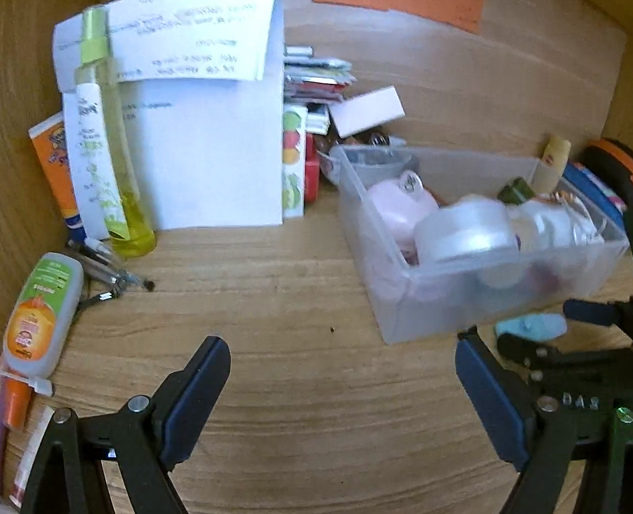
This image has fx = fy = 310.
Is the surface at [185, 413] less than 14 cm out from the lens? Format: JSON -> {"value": true}
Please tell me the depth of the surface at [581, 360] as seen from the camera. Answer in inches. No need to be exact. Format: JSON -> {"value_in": 4}
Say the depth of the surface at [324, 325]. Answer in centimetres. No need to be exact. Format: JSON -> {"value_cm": 21}
